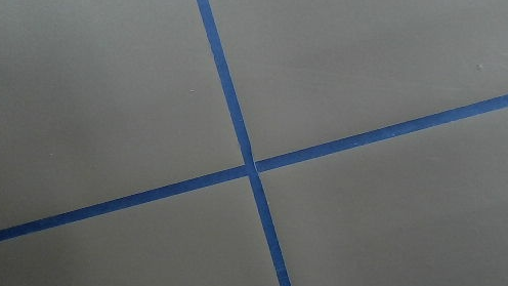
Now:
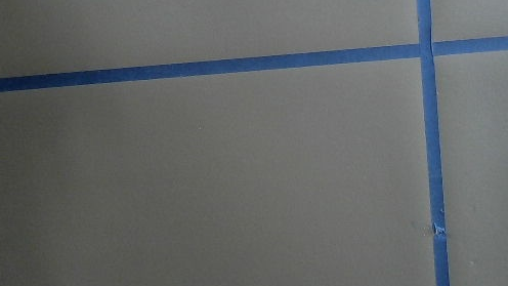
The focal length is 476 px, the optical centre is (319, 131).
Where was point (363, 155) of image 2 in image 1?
[219, 262]
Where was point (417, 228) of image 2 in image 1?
out of view
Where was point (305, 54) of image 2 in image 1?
[156, 190]
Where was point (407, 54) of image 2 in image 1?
[237, 175]
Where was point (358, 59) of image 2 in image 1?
[199, 187]
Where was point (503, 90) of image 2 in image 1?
[321, 191]
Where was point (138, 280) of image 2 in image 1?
out of view
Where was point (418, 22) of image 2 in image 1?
[240, 147]
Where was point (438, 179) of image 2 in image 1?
[284, 272]
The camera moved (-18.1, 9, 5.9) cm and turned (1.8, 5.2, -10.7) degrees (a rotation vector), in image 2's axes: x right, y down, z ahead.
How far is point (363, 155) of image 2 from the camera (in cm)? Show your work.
Match in image 1: (219, 262)
Lens distortion: small
With the camera's turn undone = (219, 262) rotated by (-1.8, -5.2, 10.7) degrees = (147, 256)
Disparity in x = 147 - 363 = -216 px
Pixels from centre = 147 - 319 = -172 px
Depth = (focal length * move right - pixels from centre * move ahead) / disparity = (476 * (-18.1) - (-172) * 5.9) / (-216) = (-8615.6 - (-1014.8)) / (-216) = -7600.8 / (-216) = 35.2 cm
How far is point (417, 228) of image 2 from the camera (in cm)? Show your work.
Match in image 1: out of view, so can't triangulate
Depth by eye: about 35.3 cm
